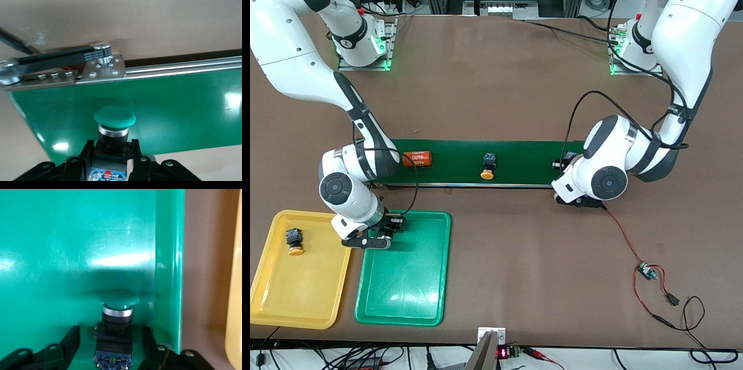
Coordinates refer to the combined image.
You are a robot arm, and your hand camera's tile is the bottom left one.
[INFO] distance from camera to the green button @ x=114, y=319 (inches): 5.2
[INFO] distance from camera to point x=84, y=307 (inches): 6.3
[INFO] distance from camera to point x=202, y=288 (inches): 6.1
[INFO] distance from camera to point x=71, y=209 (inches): 6.0
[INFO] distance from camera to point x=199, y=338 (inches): 6.3
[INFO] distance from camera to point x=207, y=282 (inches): 6.1
